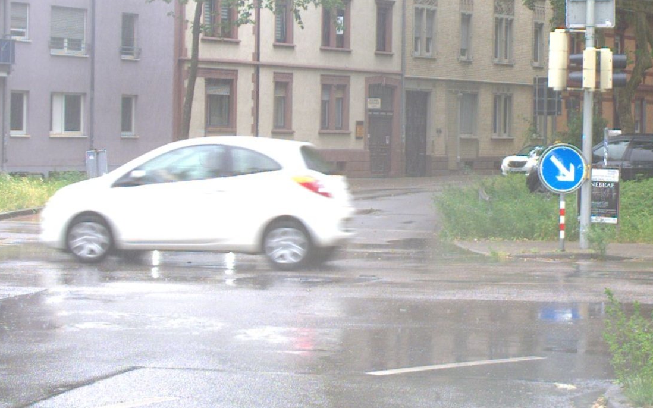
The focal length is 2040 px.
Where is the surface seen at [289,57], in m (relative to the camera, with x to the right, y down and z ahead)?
(-1.41, -5.60, 78.20)

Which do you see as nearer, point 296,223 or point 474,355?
point 296,223

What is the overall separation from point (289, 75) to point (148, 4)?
30.2ft

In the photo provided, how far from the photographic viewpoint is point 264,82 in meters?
76.6

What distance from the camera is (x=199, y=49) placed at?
7301 centimetres

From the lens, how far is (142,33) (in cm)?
7034

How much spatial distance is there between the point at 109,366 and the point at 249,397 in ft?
4.77

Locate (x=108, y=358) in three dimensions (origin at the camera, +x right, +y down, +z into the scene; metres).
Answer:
(-1.38, 0.97, 12.91)

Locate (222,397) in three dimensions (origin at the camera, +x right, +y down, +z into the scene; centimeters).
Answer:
(-57, 106, 1128)

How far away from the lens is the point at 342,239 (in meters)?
22.5

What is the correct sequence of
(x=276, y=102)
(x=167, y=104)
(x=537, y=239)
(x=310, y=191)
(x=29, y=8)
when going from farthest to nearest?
(x=276, y=102), (x=167, y=104), (x=29, y=8), (x=537, y=239), (x=310, y=191)

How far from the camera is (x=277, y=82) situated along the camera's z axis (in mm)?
77466

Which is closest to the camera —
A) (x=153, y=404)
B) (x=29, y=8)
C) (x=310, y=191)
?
(x=153, y=404)

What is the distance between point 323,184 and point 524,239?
33.4 feet

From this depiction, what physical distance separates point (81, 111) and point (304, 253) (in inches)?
1811

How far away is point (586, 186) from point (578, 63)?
2775 mm

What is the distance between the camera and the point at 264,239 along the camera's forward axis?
896 inches

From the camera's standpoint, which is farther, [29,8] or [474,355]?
[29,8]

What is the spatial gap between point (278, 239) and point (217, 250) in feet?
2.38

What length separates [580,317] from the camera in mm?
27675

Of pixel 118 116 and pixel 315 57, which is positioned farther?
pixel 315 57

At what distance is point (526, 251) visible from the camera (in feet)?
91.2

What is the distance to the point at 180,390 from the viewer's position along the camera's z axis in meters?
11.4
